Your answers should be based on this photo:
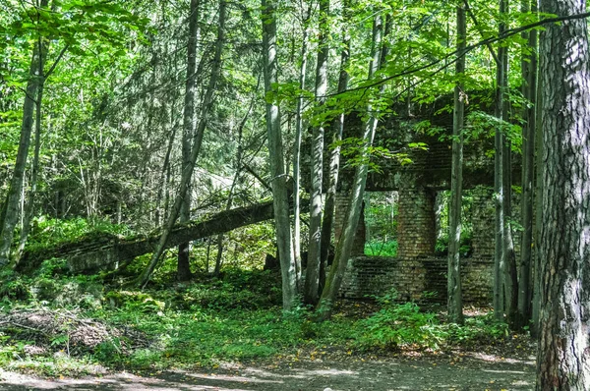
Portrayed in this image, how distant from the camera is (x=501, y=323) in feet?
29.3

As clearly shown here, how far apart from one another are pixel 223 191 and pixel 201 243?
338 cm

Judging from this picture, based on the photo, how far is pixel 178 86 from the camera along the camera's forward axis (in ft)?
48.4

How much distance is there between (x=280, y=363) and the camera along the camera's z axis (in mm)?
8070

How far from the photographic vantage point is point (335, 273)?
34.8 feet

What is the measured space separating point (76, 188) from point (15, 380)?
1342 cm

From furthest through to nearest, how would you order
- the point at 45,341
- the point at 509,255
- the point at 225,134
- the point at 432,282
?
1. the point at 225,134
2. the point at 432,282
3. the point at 509,255
4. the point at 45,341

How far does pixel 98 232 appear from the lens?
1454 centimetres

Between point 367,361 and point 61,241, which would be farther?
point 61,241

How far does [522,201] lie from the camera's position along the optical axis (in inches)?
366

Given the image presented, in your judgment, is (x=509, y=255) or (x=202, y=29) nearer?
(x=509, y=255)

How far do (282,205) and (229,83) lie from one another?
3942 millimetres

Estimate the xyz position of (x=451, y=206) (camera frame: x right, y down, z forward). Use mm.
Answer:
(2650, 191, 9188)

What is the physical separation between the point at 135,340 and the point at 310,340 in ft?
9.84

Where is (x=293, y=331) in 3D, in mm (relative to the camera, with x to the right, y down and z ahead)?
(-27, 2503, 9992)

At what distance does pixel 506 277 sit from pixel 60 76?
1269 cm

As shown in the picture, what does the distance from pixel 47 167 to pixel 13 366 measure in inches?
494

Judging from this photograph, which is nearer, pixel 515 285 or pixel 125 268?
pixel 515 285

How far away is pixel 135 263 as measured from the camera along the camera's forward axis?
1714 centimetres

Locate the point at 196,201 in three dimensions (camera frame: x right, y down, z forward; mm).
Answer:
(-3252, 210, 17891)

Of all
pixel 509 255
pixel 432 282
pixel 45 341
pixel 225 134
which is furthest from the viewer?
pixel 225 134

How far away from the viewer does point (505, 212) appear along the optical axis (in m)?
9.62

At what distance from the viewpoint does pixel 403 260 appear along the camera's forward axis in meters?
13.3
